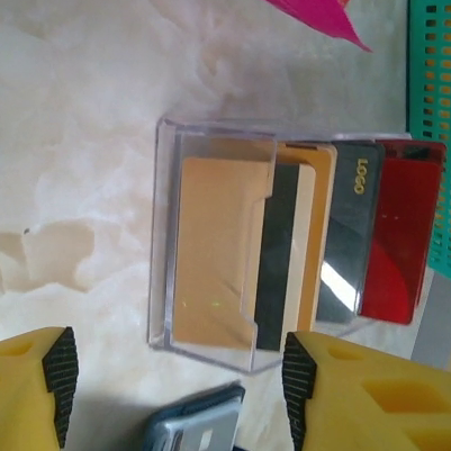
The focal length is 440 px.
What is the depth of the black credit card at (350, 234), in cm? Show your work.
Actual size ≈ 8.7 cm
Edges: (341, 322), (360, 142)
Size in the image = √((360 − 341)² + (322 − 142)²) = 181 px
Distance = focal length × actual size ÷ size in the image = 440 × 8.7 ÷ 181 = 21.1 cm
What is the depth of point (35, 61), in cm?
14.2
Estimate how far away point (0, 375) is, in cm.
7.0
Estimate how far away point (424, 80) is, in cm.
36.7
